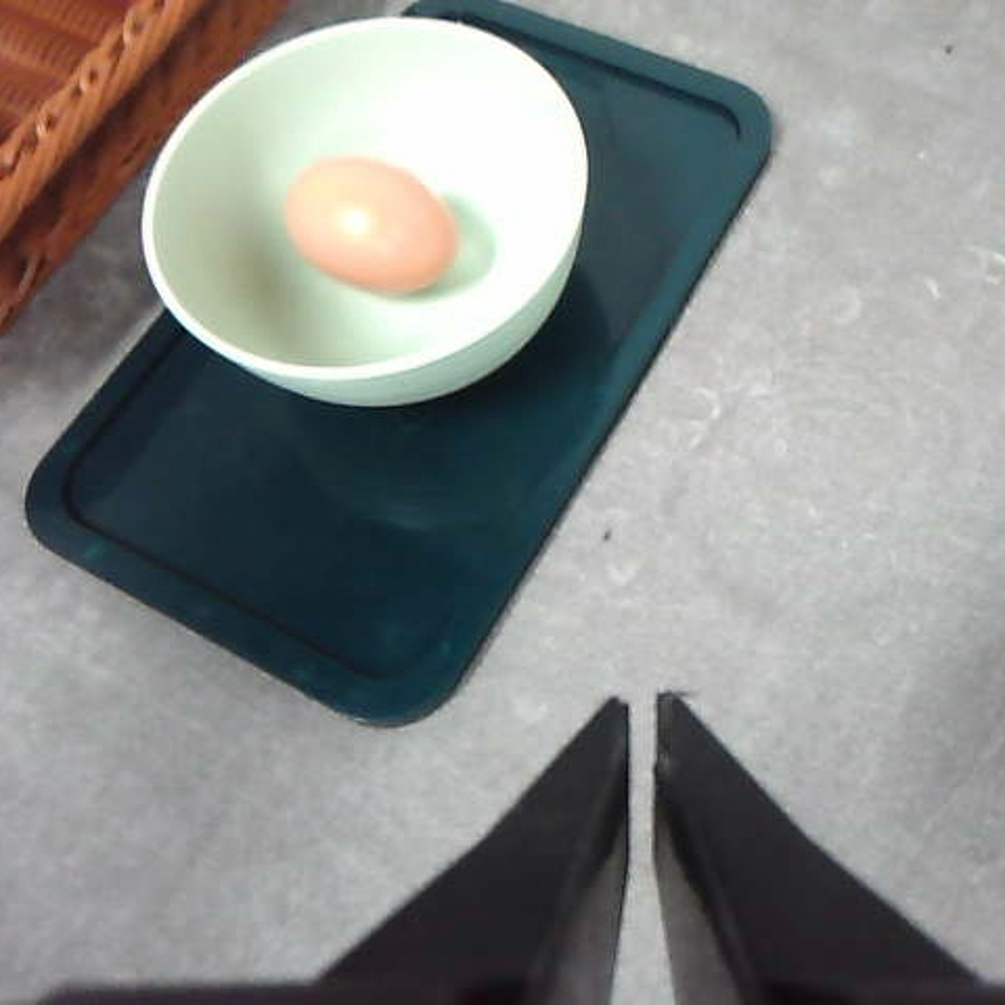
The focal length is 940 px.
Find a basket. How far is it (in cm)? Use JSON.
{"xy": [80, 82], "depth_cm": 29.7}
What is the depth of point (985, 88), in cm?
36.7
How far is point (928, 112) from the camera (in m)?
0.363
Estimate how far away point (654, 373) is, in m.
0.327
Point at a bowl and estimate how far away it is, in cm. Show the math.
Pixel: (428, 95)
Edge pixels: (155, 164), (574, 248)
Span in the image = √((574 - 155)² + (248 - 164)²) = 427 px
True span ≈ 13.5 cm
Distance from the camera = focal length × true span / span in the image = 940 × 13.5 / 427 = 29.7 cm
